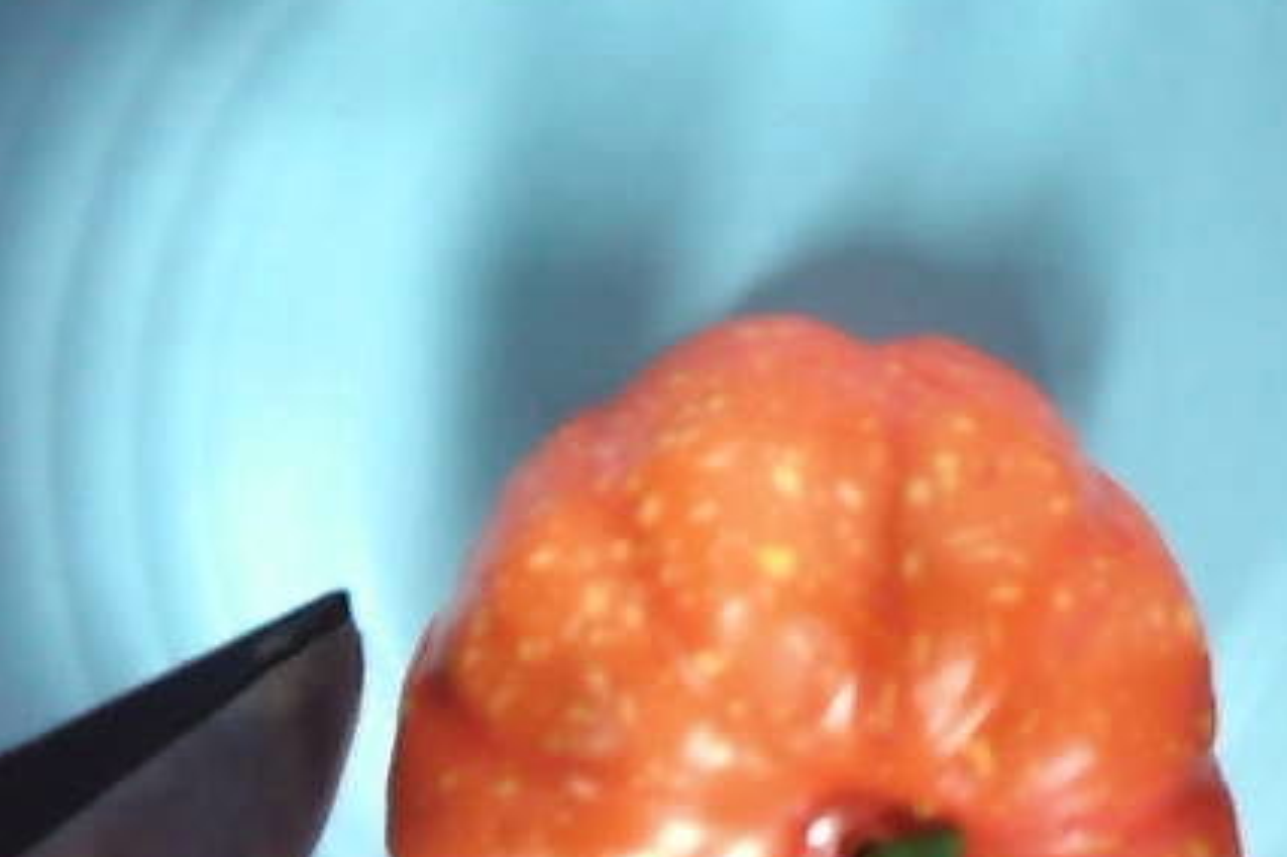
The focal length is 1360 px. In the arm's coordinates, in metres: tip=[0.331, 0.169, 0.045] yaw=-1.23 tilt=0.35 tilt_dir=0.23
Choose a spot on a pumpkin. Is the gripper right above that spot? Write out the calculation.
Pumpkin: at (822, 676)
Spot straight below the gripper: (843, 629)
Gap right in the image ≈ -0.003 m
Gap up in the image ≈ 0.001 m
Image right, in the arm's axes = (cos(yaw), sin(yaw)) = (cos(-1.23), sin(-1.23)) = (0.334, -0.942)
Image up, in the arm's axes = (-sin(yaw), cos(yaw)) = (0.942, 0.334)
Move = gap right × image right + gap up × image up = -0.003 × (0.334, -0.942) + 0.001 × (0.942, 0.334) = (0.000, 0.003) m
Target = tip + move = (0.331, 0.169) + (0.000, 0.003) = (0.331, 0.172) m
Length of the move = √(0.000² + 0.003²) = 0.003 m
Lined up (within 0.02 m)? 0.003 < 0.02, so yes
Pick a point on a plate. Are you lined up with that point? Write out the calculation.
Plate: at (822, 7)
Spot straight below the gripper: (843, 629)
Gap right in the image ≈ -0.001 m
Gap up in the image ≈ 0.068 m
Image right, in the arm's axes = (cos(yaw), sin(yaw)) = (cos(-1.23), sin(-1.23)) = (0.334, -0.942)
Image up, in the arm's axes = (-sin(yaw), cos(yaw)) = (0.942, 0.334)
Move = gap right × image right + gap up × image up = -0.001 × (0.334, -0.942) + 0.068 × (0.942, 0.334) = (0.064, 0.024) m
Target = tip + move = (0.331, 0.169) + (0.064, 0.024) = (0.395, 0.193) m
Length of the move = √(0.064² + 0.024²) = 0.068 m
Lined up (within 0.02 m)? 0.068 ≥ 0.02, so no
